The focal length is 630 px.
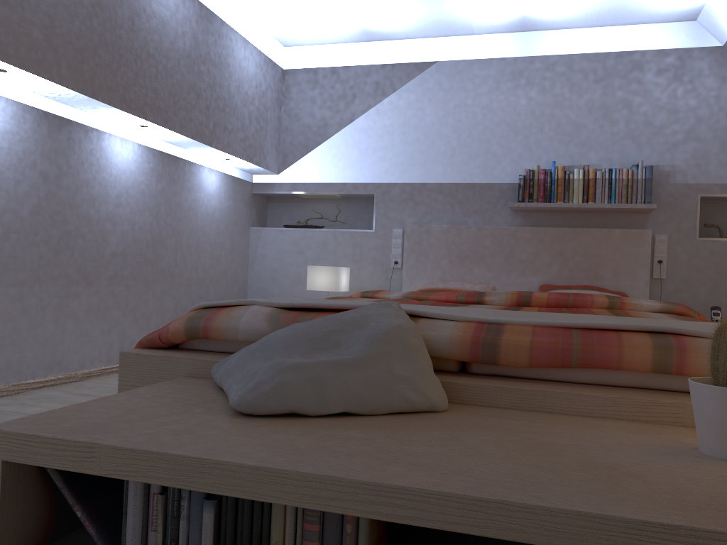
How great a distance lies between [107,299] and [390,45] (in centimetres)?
277

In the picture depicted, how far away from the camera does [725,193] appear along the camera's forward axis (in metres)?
4.07

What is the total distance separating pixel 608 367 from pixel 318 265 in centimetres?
348

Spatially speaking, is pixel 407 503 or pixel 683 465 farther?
pixel 683 465

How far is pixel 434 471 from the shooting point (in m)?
0.98

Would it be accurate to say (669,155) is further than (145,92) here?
Yes

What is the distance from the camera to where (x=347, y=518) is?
3.30 ft

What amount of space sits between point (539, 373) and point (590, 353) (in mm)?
139

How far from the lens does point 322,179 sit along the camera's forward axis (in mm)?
4859

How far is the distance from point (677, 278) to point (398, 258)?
189 centimetres

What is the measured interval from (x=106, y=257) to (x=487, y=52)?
295cm

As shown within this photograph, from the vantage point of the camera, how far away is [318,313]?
6.07ft

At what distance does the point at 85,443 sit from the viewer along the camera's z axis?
1.05 m

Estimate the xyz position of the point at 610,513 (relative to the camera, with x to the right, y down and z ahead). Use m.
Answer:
(0.33, 0.32, 0.83)

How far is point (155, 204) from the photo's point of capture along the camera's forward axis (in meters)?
3.80

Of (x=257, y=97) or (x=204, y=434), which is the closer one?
(x=204, y=434)

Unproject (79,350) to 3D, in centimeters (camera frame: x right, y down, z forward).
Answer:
(-146, 40, 324)

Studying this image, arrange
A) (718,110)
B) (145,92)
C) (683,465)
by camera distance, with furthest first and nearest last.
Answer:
(718,110)
(145,92)
(683,465)

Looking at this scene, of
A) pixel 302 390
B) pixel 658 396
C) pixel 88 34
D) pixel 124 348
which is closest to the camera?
pixel 302 390

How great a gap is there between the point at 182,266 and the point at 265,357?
2.82 meters

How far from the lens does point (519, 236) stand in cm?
434

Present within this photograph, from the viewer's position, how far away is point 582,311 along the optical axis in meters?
2.70

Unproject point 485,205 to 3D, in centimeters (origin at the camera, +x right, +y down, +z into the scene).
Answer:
(88, -48, 450)
